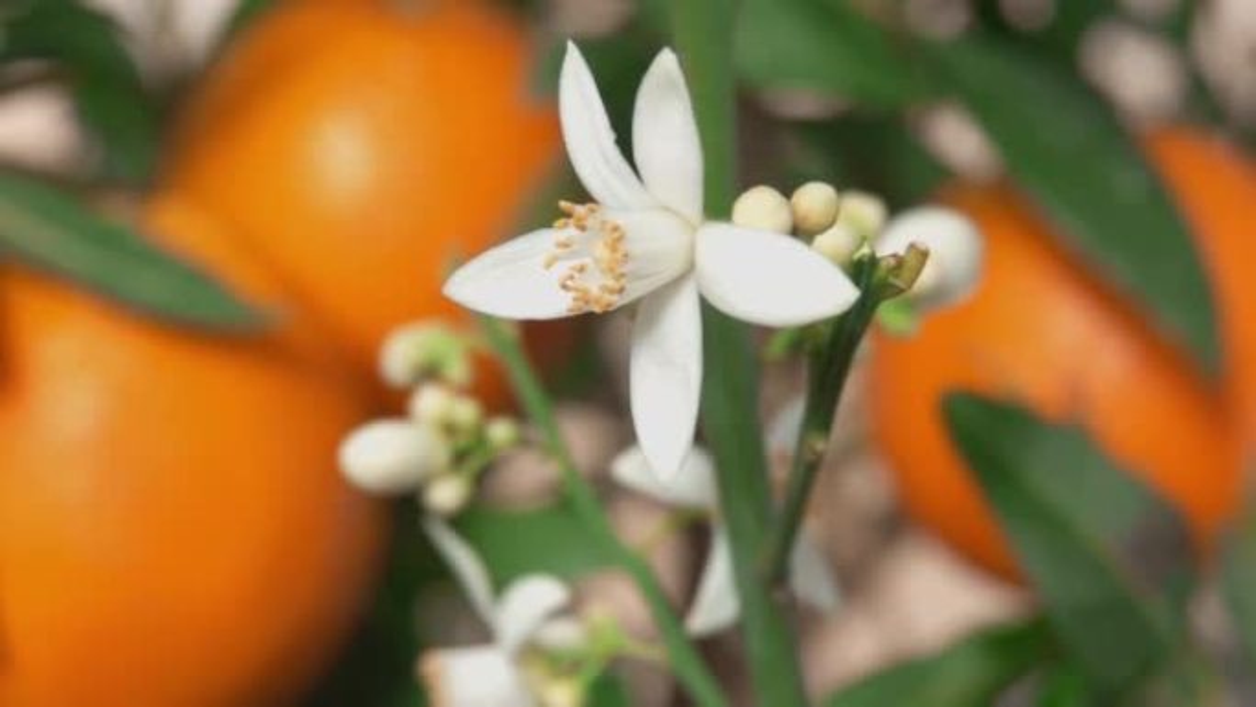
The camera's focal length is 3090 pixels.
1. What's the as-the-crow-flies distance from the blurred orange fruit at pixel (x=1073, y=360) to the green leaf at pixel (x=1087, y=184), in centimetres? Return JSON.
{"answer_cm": 2.6}
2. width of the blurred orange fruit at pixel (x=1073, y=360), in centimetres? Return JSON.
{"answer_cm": 6.4}
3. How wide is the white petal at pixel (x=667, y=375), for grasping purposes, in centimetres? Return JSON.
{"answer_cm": 0.7}
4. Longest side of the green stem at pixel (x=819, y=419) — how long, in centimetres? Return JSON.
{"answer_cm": 3.3}
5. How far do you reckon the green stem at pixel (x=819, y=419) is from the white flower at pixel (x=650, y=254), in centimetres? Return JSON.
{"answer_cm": 2.5}
